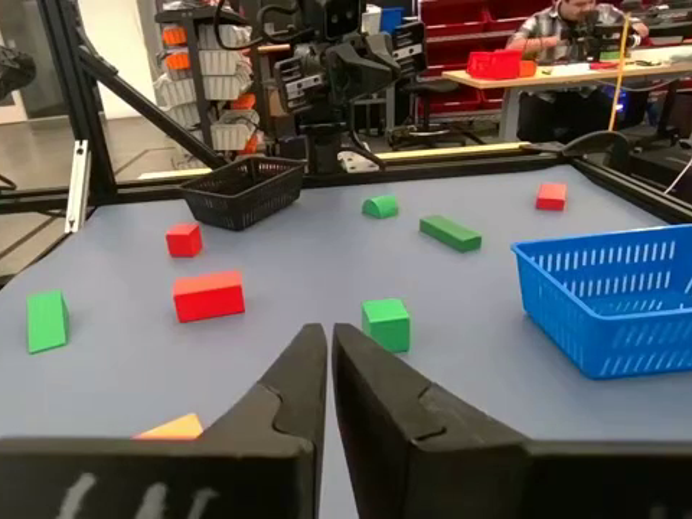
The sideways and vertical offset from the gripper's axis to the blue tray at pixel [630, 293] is 27 cm to the right and 10 cm down.
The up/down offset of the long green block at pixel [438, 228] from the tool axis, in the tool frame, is 9 cm down.
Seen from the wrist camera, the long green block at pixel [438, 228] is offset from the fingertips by 16 cm to the right.
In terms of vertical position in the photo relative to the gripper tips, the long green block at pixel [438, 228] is further up.
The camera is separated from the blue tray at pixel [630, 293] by 37 cm.
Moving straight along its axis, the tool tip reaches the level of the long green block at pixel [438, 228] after 39 cm.
